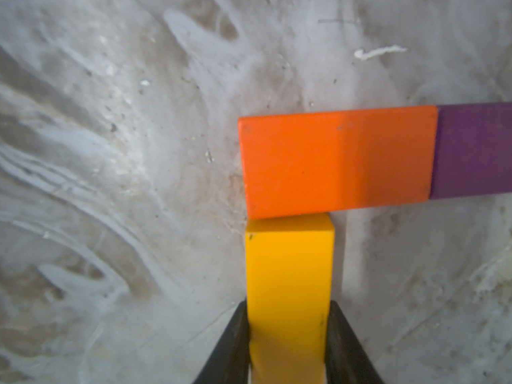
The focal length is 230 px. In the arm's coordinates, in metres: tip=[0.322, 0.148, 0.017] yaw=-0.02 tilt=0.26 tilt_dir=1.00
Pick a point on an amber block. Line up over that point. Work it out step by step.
Amber block: at (288, 270)
Where the gripper would land: (290, 313)
Gap right in the image ≈ -0.002 m
Gap up in the image ≈ 0.027 m
Image right, in the arm's axes = (cos(yaw), sin(yaw)) = (cos(-0.02), sin(-0.02)) = (1.000, -0.020)
Image up, in the arm's axes = (-sin(yaw), cos(yaw)) = (0.020, 1.000)
Move = gap right × image right + gap up × image up = -0.002 × (1.000, -0.020) + 0.027 × (0.020, 1.000) = (-0.001, 0.027) m
Goal = tip + move = (0.322, 0.148) + (-0.001, 0.027) = (0.321, 0.175) m
Length of the move = √((-0.001)² + 0.027²) = 0.027 m
Lined up to begin with (within 0.02 m)? 0.027 ≥ 0.02, so no
